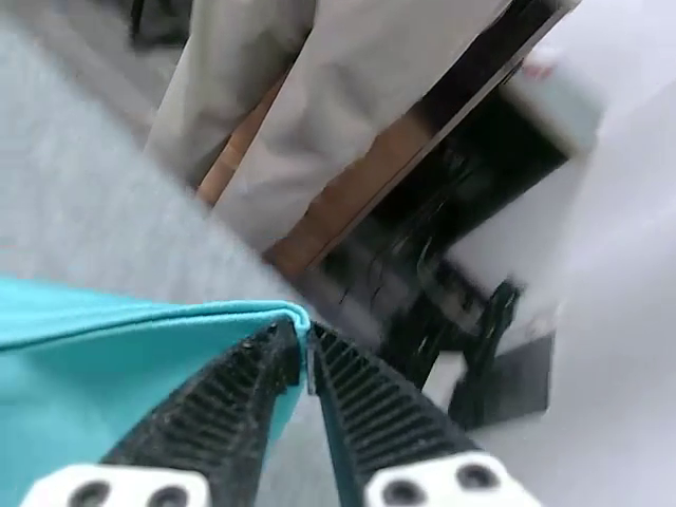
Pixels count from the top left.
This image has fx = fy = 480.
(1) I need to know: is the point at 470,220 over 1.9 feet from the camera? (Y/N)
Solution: Y
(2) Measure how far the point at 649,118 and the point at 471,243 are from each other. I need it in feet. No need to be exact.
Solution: That's roughly 2 feet.
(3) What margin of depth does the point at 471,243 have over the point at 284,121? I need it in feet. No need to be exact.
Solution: Estimated 3 feet.
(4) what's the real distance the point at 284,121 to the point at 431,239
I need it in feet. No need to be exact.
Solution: My estimate is 3 feet.
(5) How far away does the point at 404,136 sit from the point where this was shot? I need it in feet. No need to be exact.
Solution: Roughly 3 feet.
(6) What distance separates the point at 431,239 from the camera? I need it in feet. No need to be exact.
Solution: I'd say 5 feet.
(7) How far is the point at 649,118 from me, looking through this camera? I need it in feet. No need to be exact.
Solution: Roughly 4 feet.
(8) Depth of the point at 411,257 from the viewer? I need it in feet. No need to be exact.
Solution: Approximately 5 feet.
